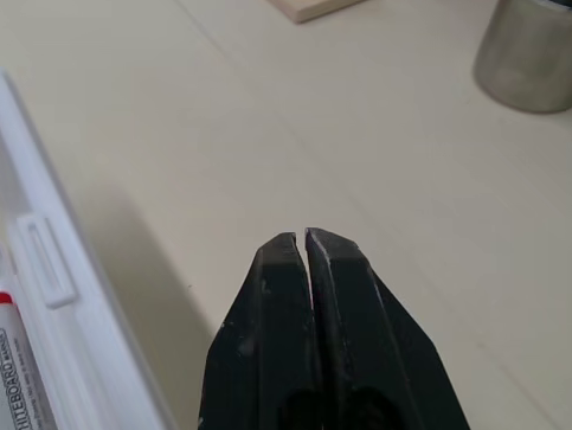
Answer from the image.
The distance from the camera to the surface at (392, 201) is 0.254 meters.
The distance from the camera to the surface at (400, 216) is 0.248 meters.
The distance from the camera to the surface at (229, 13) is 0.357 meters.
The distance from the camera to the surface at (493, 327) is 0.214 meters.
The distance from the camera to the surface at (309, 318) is 0.070 meters.
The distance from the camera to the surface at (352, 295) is 0.072 meters.
